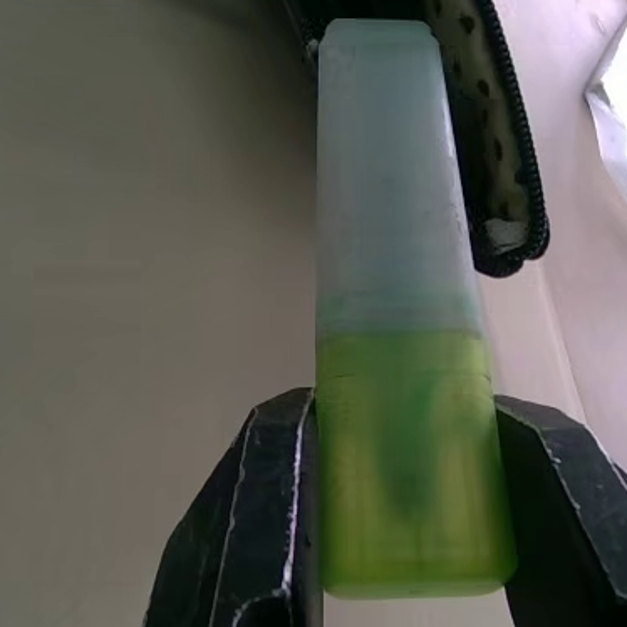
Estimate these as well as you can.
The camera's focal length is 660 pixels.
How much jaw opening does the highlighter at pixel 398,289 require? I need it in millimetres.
about 24 mm
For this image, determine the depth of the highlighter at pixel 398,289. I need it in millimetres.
about 97 mm
